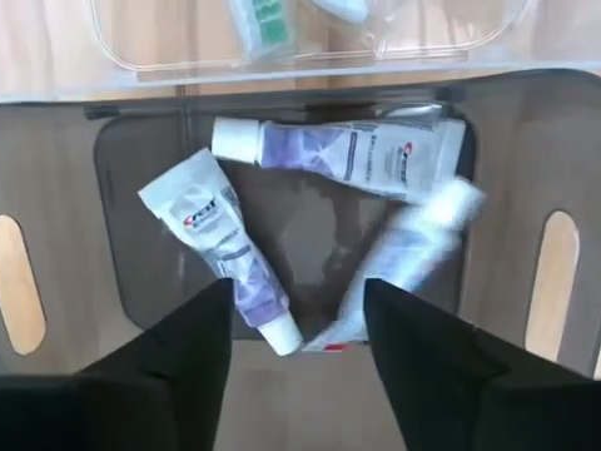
<question>What's the distance to point [550, 60] from the camera position in centimetres? Answer in JSON.</question>
<answer>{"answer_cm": 16.5}</answer>
<question>Find the distance between point [371, 256] and point [530, 198]. Measure in centimetres. Answer in JSON.</question>
<answer>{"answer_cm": 7.2}</answer>
<question>What's the distance to point [282, 291] from the camera position in centimetres? Answer in JSON.</question>
<answer>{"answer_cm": 18.0}</answer>
<question>Please compute the straight-line distance between point [550, 60] and point [155, 109]. Measure in centimetres. Answer in JSON.</question>
<answer>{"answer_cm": 16.3}</answer>
